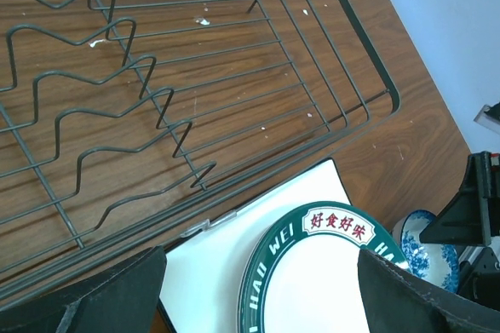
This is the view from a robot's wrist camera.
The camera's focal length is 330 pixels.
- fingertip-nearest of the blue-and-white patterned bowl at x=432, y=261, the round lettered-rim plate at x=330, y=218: The round lettered-rim plate.
